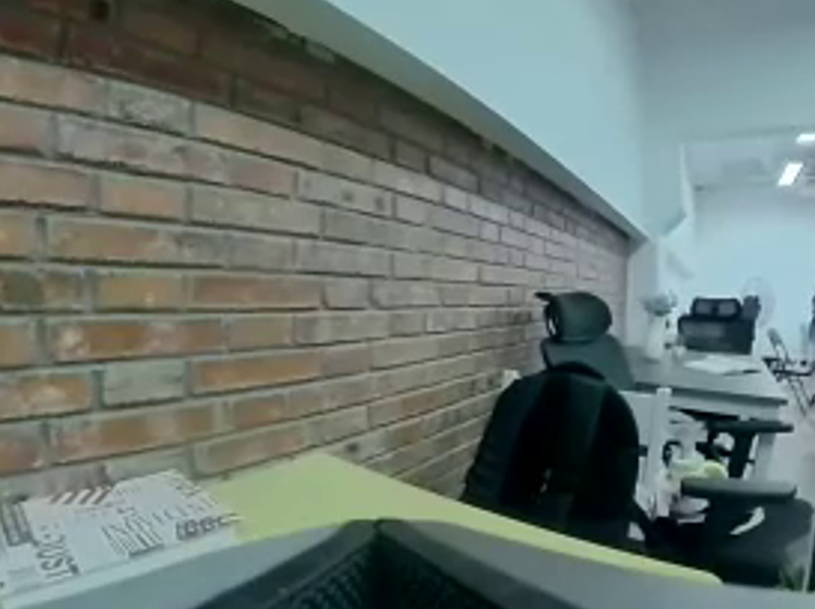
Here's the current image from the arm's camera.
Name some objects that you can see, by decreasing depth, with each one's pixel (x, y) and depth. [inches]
1. black office chair: [726, 326], 102.9 in
2. black office chair: [580, 323], 49.0 in
3. black backpack: [556, 449], 29.4 in

